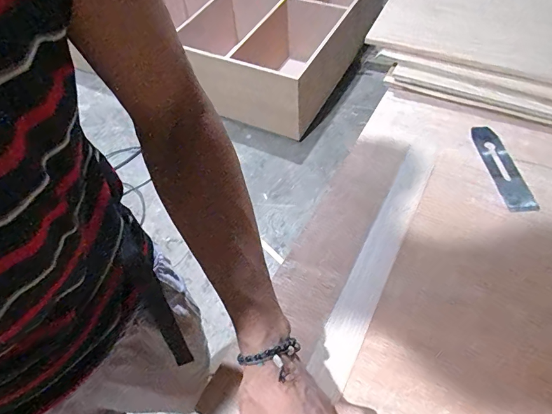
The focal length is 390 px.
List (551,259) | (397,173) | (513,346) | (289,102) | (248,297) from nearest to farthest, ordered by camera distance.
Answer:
(248,297) < (513,346) < (551,259) < (397,173) < (289,102)

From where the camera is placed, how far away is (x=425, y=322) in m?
0.479

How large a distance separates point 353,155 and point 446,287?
0.249m

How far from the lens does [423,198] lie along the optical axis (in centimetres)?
58.9

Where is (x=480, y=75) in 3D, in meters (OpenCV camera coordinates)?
(0.372, -0.238, 0.704)

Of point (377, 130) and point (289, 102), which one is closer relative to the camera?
point (377, 130)

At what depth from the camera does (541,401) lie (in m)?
0.421

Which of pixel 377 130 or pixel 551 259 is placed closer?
pixel 551 259

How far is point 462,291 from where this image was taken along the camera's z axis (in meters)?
0.502

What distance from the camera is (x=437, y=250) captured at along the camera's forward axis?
0.538 m

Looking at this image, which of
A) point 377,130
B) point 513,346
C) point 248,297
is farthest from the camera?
point 377,130

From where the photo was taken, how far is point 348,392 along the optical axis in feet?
1.371

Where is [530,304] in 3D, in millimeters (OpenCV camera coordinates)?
(320, 123, 488)

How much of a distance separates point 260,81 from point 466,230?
4.930ft

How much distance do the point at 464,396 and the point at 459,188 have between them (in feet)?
0.978

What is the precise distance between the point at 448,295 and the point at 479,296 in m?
0.038

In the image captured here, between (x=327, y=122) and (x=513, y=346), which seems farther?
(x=327, y=122)

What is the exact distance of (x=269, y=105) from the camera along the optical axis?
6.242 feet

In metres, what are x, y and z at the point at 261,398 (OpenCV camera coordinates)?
(-0.013, 0.173, 0.352)

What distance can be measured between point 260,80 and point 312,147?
415 millimetres

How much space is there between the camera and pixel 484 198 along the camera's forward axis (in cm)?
58.0

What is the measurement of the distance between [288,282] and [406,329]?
15.4 centimetres

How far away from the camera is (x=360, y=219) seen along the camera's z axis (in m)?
0.567
